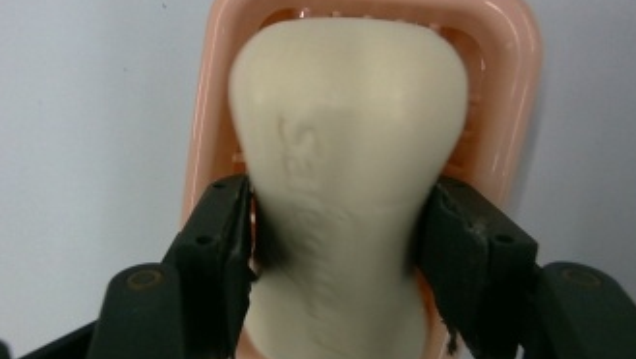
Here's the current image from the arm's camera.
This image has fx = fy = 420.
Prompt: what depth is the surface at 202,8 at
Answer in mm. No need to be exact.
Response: 148 mm

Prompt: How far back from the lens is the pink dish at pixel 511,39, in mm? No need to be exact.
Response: 94 mm

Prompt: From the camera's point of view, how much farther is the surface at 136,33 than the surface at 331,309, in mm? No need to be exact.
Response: 72 mm

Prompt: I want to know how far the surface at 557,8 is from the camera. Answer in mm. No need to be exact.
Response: 118 mm

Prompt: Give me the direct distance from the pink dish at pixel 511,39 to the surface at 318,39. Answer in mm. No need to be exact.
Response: 46 mm

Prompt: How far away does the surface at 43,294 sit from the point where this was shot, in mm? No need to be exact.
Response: 191 mm

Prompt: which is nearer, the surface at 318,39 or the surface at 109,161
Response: The surface at 318,39

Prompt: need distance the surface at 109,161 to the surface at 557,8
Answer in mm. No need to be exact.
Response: 166 mm

